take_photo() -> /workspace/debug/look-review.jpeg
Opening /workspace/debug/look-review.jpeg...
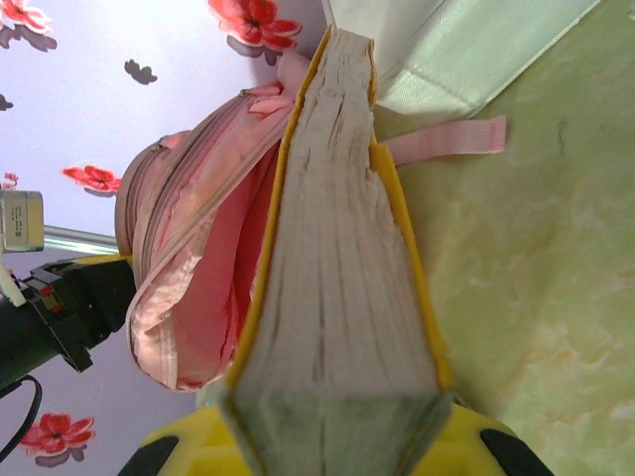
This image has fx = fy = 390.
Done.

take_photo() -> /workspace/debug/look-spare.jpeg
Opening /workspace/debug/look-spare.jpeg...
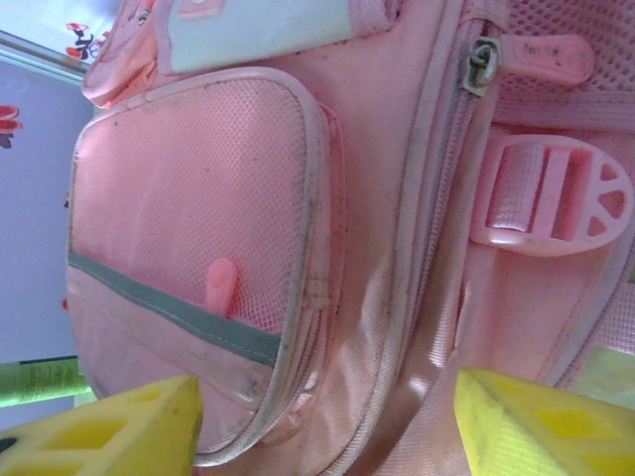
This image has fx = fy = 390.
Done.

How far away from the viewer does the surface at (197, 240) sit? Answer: 0.146 metres.
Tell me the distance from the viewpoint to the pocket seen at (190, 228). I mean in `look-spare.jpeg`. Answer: It's about 0.150 metres away.
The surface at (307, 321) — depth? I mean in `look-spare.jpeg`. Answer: It's about 0.115 metres away.
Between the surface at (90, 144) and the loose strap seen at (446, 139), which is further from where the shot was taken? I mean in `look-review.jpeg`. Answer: The surface at (90, 144) sits farther back.
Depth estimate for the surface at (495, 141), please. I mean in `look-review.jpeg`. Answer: Depth: 0.281 metres.
